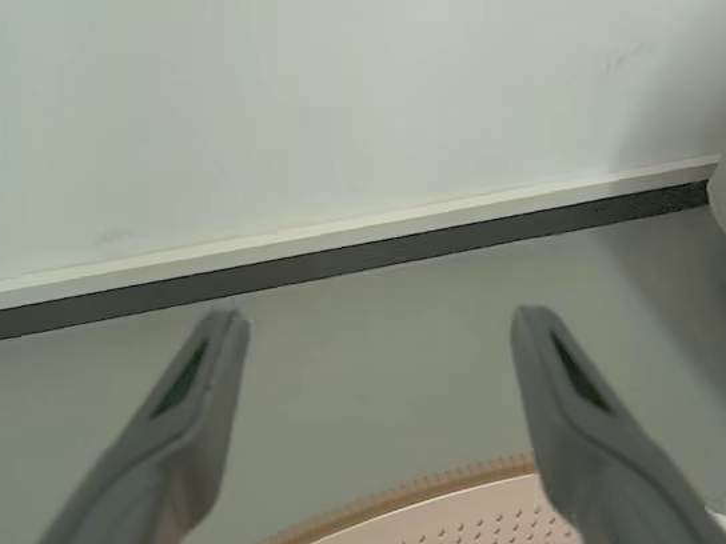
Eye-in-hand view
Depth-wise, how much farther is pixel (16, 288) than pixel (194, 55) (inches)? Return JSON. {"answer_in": 3.7}
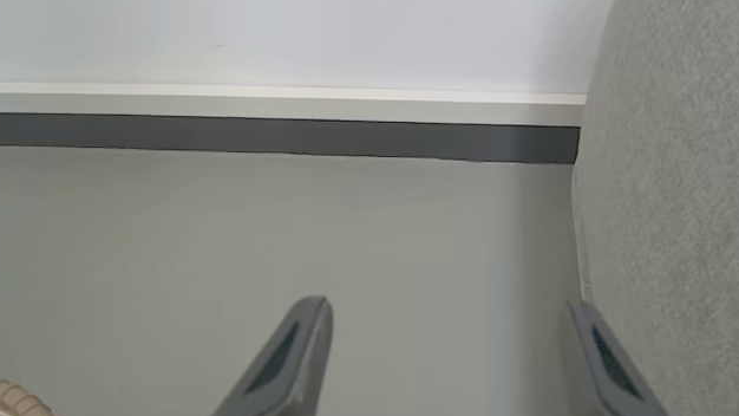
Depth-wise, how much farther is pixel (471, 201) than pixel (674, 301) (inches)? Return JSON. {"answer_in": 13.7}
